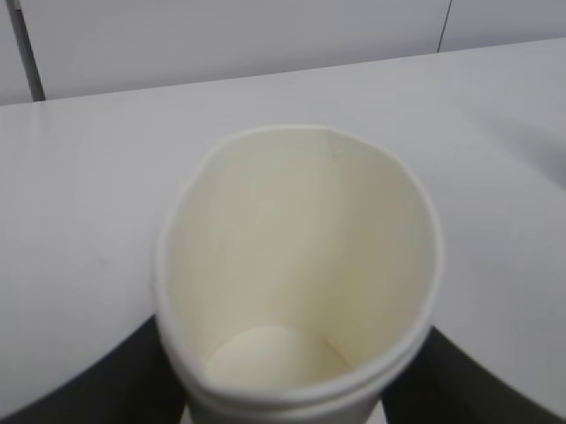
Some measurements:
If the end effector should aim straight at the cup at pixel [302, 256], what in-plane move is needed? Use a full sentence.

To face the cup at pixel [302, 256] head-on, the hand should translate 0.4 centimetres to the right and 0.3 centimetres up.

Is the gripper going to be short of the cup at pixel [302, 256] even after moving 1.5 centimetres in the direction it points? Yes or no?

Yes.

